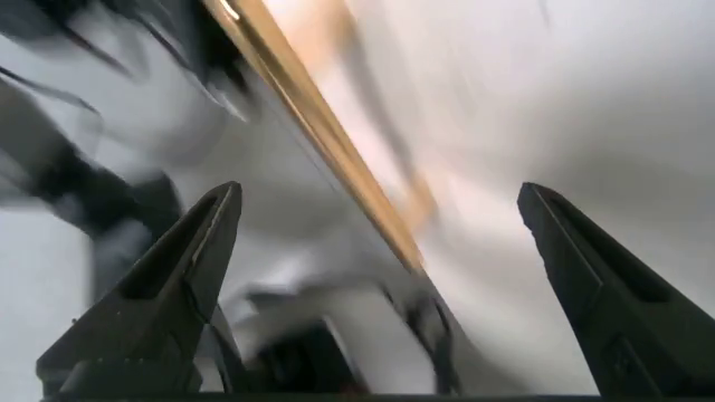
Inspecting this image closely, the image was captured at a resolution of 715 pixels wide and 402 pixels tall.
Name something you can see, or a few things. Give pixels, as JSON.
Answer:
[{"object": "handle", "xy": [324, 123]}]

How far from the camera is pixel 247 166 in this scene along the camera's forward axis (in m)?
0.80

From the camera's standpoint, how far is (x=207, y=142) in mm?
747

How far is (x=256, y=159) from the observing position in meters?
0.80
